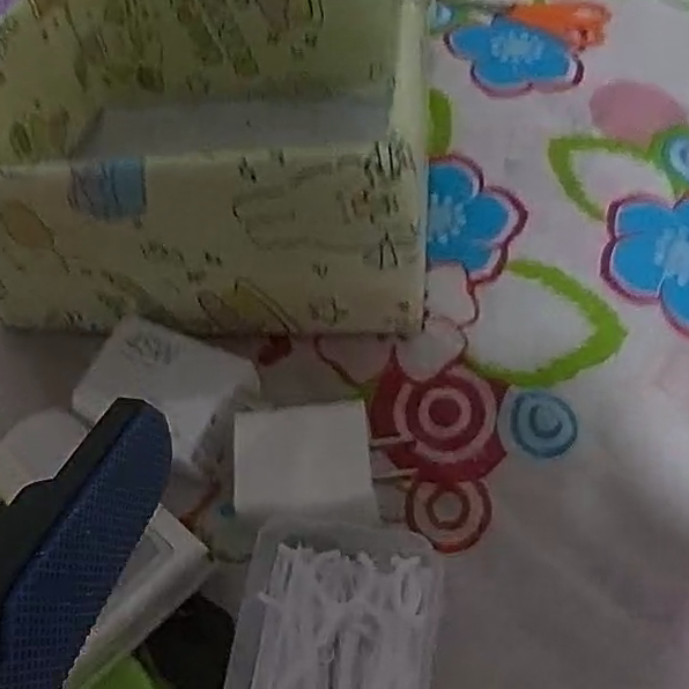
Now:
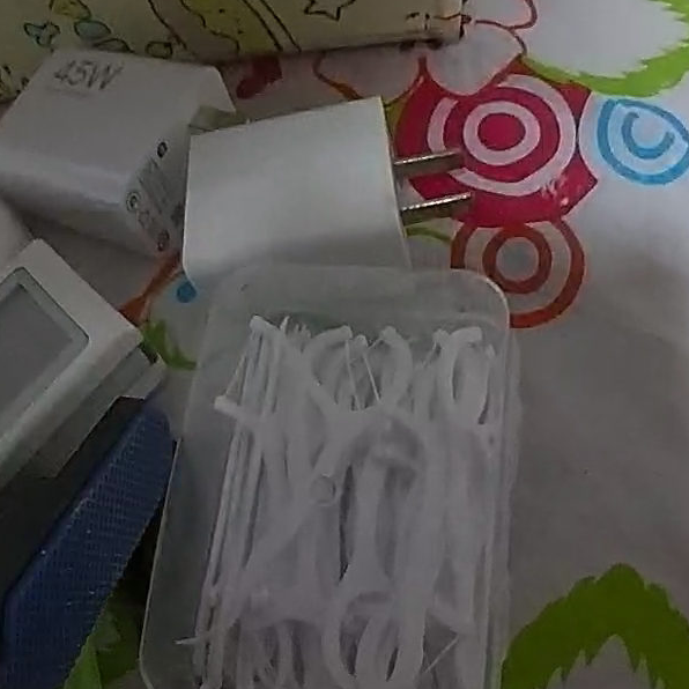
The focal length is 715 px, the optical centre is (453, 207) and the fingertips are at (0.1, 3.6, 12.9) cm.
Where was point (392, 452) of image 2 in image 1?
[362, 629]
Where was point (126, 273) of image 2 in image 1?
[186, 492]
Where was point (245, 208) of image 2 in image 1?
[275, 477]
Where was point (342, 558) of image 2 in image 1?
out of view
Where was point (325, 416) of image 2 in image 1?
[323, 606]
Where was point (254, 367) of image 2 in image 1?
[280, 573]
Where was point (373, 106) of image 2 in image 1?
[359, 406]
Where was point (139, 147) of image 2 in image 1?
[198, 417]
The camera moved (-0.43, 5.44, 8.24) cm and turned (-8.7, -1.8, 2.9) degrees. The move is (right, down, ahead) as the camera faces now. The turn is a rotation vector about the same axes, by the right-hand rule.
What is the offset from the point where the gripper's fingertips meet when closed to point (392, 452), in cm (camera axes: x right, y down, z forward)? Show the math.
Same point in image 1: (362, 629)
Lens distortion: too large to triangulate
Estimated depth ≈ 12.6 cm
Right of the camera ≈ -1.1 cm
Down from the camera ≈ 4.5 cm
Offset = (right, down, depth) - fingertips = (-1.1, 4.5, 12.6) - (0.1, 3.6, 12.9) = (-1.2, 0.9, -0.3) cm
If I closed now, would that point be between the fingertips? yes
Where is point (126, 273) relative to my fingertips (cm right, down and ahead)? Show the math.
Same point in image 1: (186, 492)
Lens distortion: too large to triangulate
Estimated depth ≈ 16.3 cm
Right of the camera ≈ -8.1 cm
Down from the camera ≈ 1.6 cm
Offset = (right, down, depth) - fingertips = (-8.1, 1.6, 16.3) - (0.1, 3.6, 12.9) = (-8.2, -2.0, 3.4) cm
If I closed now, would that point be between the fingertips? no
